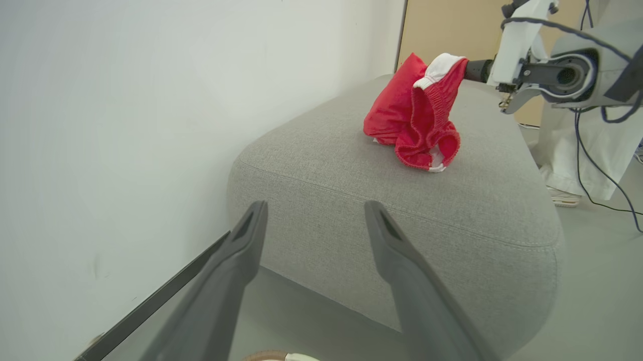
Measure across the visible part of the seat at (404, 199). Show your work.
Real size ≈ 47.8 cm
Edges: (239, 154), (562, 243)
Size in the image = √((562 - 239)² + (243 - 154)²) = 335 px
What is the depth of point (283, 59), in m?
0.653
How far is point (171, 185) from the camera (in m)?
0.476
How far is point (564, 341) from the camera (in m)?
0.457
